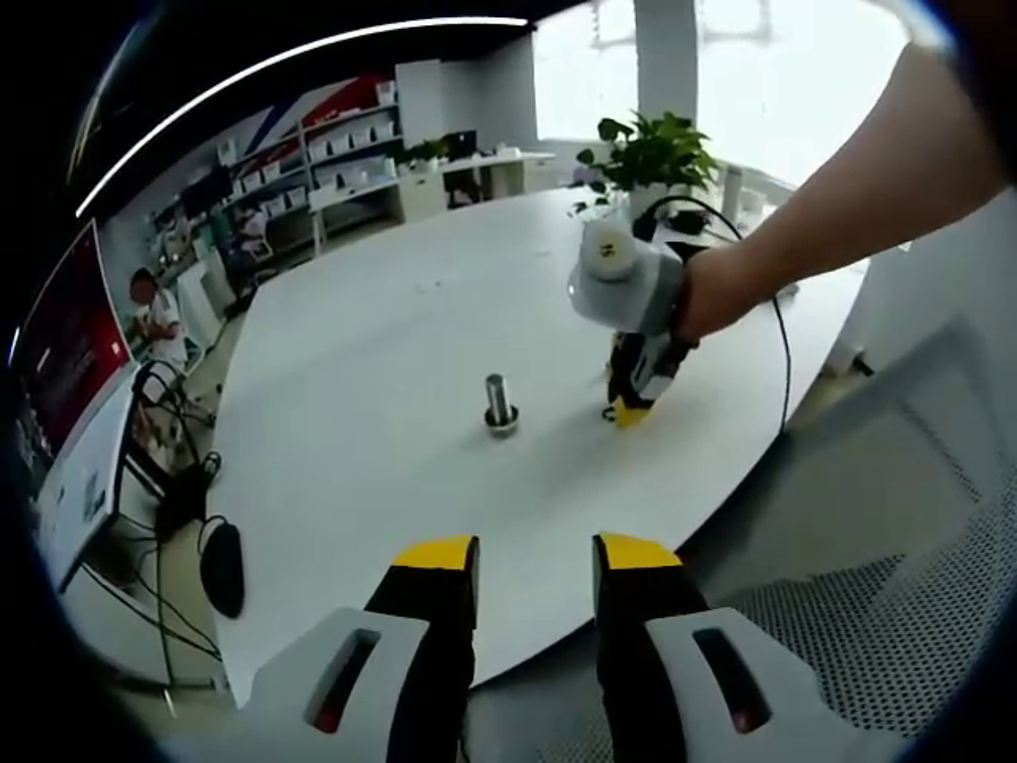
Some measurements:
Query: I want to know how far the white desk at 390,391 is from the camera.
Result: About 408 mm.
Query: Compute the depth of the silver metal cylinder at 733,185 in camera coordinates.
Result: About 863 mm from the camera.
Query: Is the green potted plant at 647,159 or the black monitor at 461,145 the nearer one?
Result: Going with the green potted plant.
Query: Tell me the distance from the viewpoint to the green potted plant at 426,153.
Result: It's about 2587 mm away.
